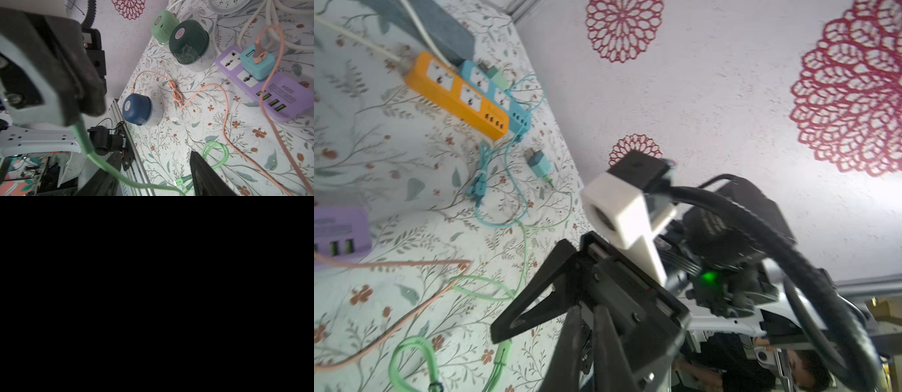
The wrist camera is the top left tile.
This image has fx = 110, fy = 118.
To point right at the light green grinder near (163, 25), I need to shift 1.9 cm to the right and 11.8 cm up.
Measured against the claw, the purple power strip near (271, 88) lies right.
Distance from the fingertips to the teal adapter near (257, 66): 18.7 cm.
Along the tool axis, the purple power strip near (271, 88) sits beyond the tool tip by 10.1 cm.
